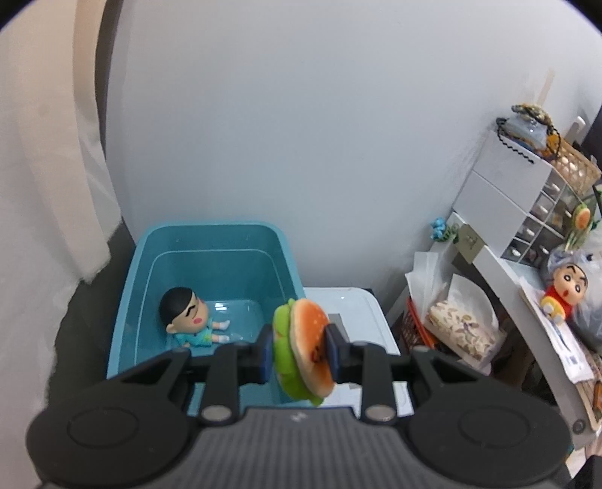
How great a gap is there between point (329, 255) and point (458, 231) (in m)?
0.254

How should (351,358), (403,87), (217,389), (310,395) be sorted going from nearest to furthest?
(217,389) → (351,358) → (310,395) → (403,87)

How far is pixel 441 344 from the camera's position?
43.6 cm

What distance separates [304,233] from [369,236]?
127 mm

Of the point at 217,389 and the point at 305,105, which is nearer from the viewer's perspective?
the point at 217,389

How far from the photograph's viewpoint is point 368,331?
44.6cm

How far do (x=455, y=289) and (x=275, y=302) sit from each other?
0.320 m

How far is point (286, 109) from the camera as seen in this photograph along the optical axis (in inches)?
13.34

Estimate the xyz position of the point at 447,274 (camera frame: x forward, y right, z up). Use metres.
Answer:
(0.487, 0.287, -0.016)

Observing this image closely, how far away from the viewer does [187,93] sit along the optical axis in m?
0.296

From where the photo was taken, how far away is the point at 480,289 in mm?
391

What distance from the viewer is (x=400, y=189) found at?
17.76 inches

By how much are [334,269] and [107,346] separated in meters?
0.427

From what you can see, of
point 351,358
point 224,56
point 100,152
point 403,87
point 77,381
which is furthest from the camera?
point 403,87

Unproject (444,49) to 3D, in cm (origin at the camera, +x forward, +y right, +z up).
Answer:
(28.3, 22.1, 33.2)

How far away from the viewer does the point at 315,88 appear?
1.060 ft

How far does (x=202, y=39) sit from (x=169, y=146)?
16.0 centimetres

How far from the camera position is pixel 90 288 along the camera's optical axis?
22.1 centimetres

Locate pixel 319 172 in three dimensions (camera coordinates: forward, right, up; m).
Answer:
(0.412, 0.029, 0.145)

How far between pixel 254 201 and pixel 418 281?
1.058ft

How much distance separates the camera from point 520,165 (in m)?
0.325

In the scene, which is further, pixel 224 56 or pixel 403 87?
pixel 403 87
